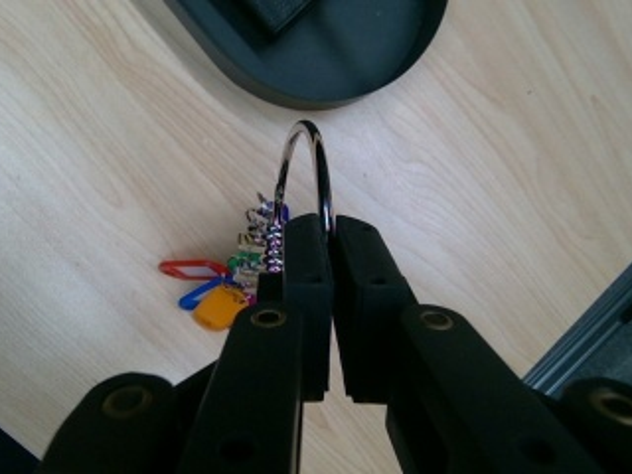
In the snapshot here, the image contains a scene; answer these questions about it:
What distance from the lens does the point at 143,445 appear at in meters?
0.049

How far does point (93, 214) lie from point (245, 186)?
0.088 metres

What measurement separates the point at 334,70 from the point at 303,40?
2.6cm

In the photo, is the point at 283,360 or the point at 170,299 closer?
the point at 283,360

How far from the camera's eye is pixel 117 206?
23.8 cm

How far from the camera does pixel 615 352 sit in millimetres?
1211

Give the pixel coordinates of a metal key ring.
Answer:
(305, 170)

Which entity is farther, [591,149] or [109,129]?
[591,149]

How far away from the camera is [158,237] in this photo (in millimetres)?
246

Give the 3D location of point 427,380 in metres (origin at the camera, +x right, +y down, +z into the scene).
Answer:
(0.016, 0.020, 0.062)

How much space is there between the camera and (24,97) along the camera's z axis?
0.724ft

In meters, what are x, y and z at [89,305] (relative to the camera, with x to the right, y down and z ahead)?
(-0.130, 0.039, 0.239)

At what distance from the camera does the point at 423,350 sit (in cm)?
6.6

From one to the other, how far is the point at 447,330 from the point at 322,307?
0.021m

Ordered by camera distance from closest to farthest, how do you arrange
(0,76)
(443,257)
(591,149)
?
(0,76) < (443,257) < (591,149)

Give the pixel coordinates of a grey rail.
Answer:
[609, 301]

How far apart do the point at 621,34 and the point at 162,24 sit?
0.319 meters

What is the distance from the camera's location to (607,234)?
33.5cm

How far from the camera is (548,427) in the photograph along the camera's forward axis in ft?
0.167
